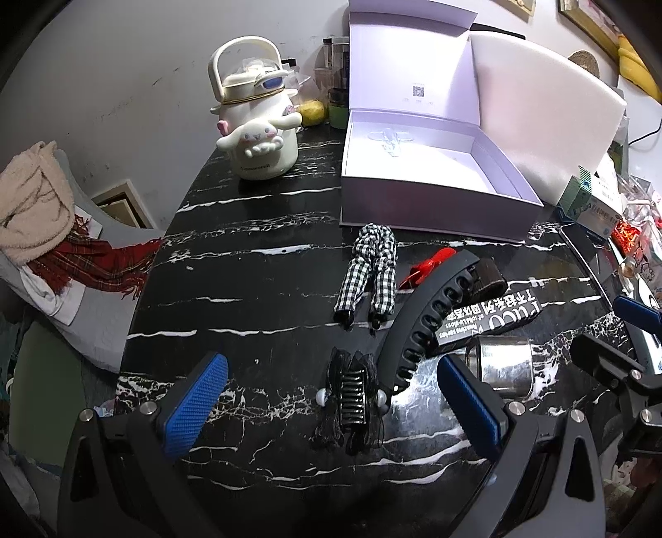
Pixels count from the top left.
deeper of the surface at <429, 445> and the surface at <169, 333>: surface at <169, 333>
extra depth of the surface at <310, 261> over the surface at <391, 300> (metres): 0.051
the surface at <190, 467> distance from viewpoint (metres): 0.124
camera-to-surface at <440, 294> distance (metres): 0.157
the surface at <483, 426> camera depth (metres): 0.062
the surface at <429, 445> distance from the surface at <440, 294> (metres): 0.104
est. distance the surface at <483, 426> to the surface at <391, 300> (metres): 0.121
